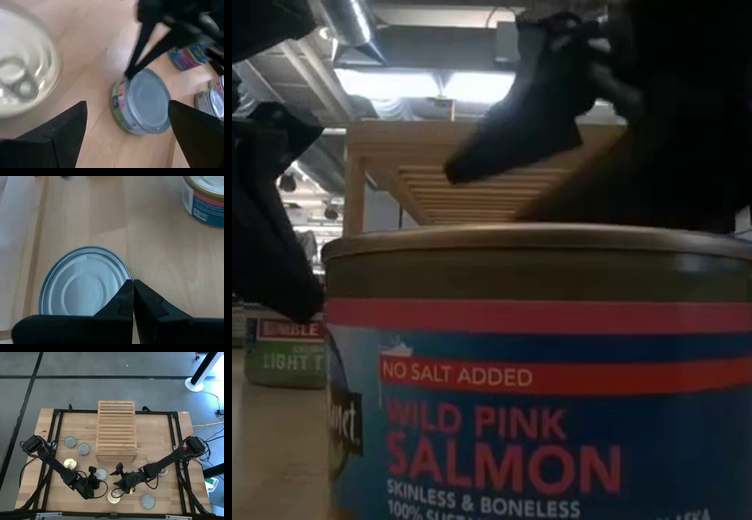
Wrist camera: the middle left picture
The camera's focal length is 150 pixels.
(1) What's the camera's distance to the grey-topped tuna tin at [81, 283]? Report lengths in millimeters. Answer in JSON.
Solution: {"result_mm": 131}
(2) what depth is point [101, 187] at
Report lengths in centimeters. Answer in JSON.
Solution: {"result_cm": 20.2}
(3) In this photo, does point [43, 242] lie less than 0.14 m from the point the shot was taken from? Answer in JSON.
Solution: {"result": false}
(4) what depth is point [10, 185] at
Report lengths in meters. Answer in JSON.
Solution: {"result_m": 0.290}
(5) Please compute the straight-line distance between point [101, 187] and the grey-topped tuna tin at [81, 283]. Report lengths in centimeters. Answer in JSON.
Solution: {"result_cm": 13.7}
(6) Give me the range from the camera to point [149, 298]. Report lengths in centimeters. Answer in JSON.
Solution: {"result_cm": 7.5}
